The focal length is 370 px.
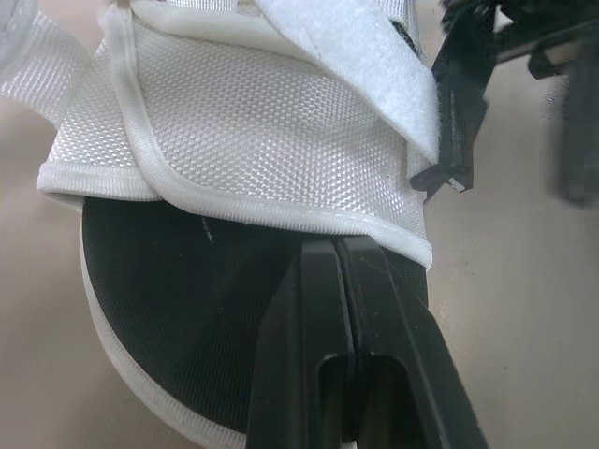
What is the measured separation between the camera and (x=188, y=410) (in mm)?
83

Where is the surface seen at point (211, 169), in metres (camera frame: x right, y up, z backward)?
(-0.022, 0.013, -0.089)

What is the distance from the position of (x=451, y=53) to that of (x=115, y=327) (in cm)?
12.3

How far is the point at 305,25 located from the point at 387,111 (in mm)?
29

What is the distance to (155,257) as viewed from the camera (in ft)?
0.318

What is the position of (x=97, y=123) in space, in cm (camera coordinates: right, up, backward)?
(-5.7, 2.8, -10.2)

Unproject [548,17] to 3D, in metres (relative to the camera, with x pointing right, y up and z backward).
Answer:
(0.078, 0.065, -0.114)

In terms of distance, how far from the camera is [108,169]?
9.7 cm

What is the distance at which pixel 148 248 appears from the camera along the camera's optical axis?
0.320 feet

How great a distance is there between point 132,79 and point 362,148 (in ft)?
0.215

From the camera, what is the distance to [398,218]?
0.101 m

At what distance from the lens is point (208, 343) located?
87 millimetres

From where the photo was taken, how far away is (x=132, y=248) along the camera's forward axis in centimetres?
9.8

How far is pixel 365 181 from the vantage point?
96 mm

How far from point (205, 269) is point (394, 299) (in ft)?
0.167

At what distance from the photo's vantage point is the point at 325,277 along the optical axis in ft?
0.224

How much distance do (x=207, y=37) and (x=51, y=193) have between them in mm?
62
